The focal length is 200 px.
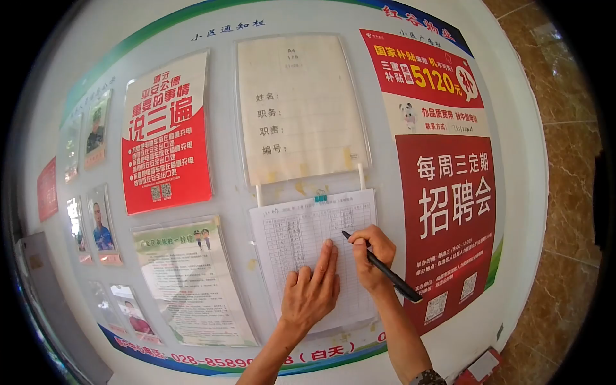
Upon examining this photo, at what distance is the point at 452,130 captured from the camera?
0.354 metres

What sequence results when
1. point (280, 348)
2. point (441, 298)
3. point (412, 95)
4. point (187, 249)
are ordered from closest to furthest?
point (280, 348), point (187, 249), point (412, 95), point (441, 298)

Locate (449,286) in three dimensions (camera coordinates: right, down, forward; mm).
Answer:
(382, 231, 387)

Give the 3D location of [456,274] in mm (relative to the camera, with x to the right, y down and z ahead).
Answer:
(400, 200, 387)

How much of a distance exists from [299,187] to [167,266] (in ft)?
0.968

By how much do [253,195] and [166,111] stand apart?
0.235 m

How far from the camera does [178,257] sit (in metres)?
0.294

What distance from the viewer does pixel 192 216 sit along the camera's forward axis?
0.294 metres

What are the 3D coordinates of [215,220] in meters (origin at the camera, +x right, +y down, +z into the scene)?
(-0.153, 0.033, 0.300)

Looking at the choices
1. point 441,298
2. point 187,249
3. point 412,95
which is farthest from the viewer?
point 441,298

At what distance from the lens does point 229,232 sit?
0.316 meters

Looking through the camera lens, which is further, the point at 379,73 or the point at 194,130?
the point at 379,73

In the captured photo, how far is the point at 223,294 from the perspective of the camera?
1.030 ft

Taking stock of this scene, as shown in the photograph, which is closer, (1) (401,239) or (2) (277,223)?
(2) (277,223)

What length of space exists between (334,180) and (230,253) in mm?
220

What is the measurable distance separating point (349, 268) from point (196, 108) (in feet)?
1.301

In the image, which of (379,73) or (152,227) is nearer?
(152,227)

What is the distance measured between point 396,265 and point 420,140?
0.266 meters

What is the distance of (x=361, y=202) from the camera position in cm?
33.1

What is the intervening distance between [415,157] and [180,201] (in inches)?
17.59

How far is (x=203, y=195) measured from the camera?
0.964ft

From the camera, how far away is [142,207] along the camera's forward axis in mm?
274

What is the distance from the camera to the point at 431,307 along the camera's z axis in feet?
1.263
